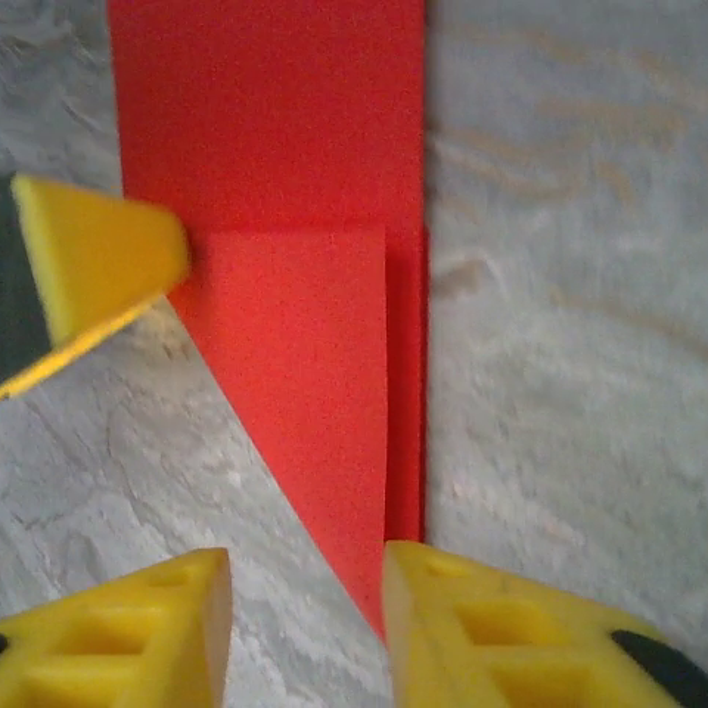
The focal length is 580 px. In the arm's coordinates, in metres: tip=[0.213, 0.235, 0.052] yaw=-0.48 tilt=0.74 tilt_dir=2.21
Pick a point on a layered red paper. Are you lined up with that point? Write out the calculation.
Layered red paper: pixel (272, 117)
Spot straight below the gripper: (418, 501)
Gap right in the picture ≈ -0.036 m
Gap up in the picture ≈ 0.083 m
Picture right, in the arm's axes = (cos(yaw), sin(yaw)) = (cos(-0.48), sin(-0.48)) = (0.887, -0.462)
Picture up, in the arm's axes = (-sin(yaw), cos(yaw)) = (0.462, 0.887)
Move = gap right × picture right + gap up × picture up = -0.036 × (0.887, -0.462) + 0.083 × (0.462, 0.887) = (0.006, 0.090) m
New position = tip + move = (0.213, 0.235) + (0.006, 0.090) = (0.219, 0.325) m
Length of the move = √(0.006² + 0.090²) = 0.090 m
Lined up (within 0.02 m)? 0.090 ≥ 0.02, so no
